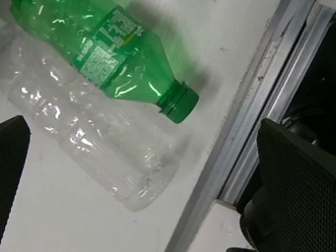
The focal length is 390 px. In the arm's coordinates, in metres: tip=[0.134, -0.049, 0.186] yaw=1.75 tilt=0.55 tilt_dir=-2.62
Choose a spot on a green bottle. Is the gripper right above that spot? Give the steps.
Green bottle: at (101, 48)
Going straight down, the gripper lands at: (195, 22)
Error right in the image ≈ -0.059 m
Error up in the image ≈ -0.009 m
Image right, in the arm's axes = (cos(yaw), sin(yaw)) = (cos(1.75), sin(1.75)) = (-0.178, 0.984)
Image up, in the arm's axes = (-sin(yaw), cos(yaw)) = (-0.984, -0.178)
Move = error right × image right + error up × image up = -0.059 × (-0.178, 0.984) + (-0.009) × (-0.984, -0.178) = (0.019, -0.056) m
Goal = tip + move = (0.134, -0.049) + (0.019, -0.056) = (0.153, -0.105) m
Distance to move = √(0.019² + (-0.056)²) = 0.059 m
Lined up (within 0.02 m)? 0.059 ≥ 0.02, so no
